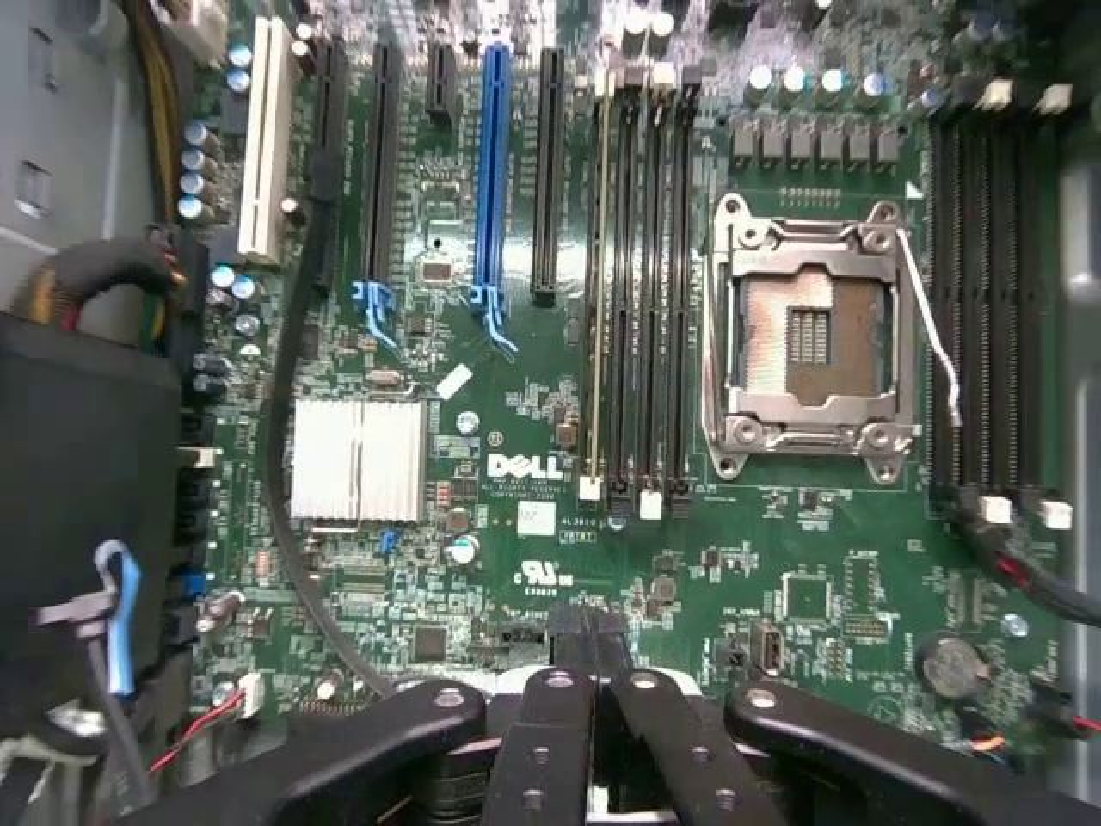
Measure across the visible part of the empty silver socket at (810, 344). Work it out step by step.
True size ≈ 8.4 cm
Edges: (807, 454), (815, 218)
Size in pixels = √((815 − 807)² + (454 − 218)²) = 236 px
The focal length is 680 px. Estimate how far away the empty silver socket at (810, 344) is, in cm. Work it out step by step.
Distance from the camera = focal length × true size ÷ size in pixels = 680 × 8.4 ÷ 236 = 24.2 cm
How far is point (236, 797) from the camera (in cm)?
7.6
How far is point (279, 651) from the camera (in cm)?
23.9
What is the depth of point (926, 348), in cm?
24.2
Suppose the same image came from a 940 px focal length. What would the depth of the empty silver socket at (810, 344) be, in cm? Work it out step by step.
Distance from the camera = focal length × true size ÷ size in pixels = 940 × 8.4 ÷ 236 = 33.5 cm
